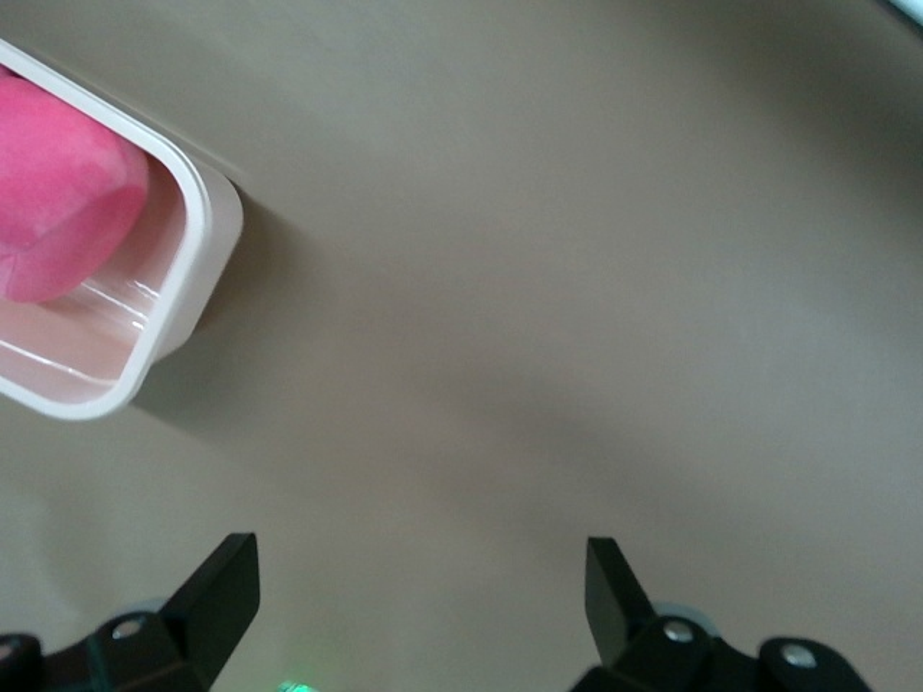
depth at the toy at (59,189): 0.431 m
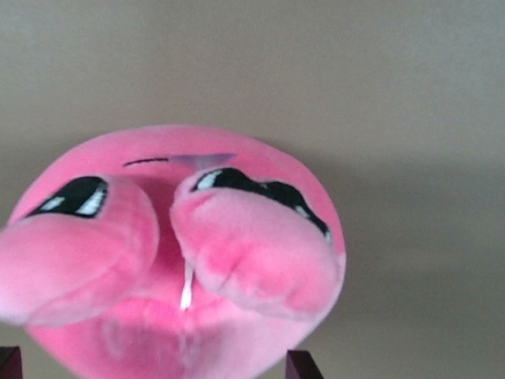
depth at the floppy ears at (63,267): 0.115 m
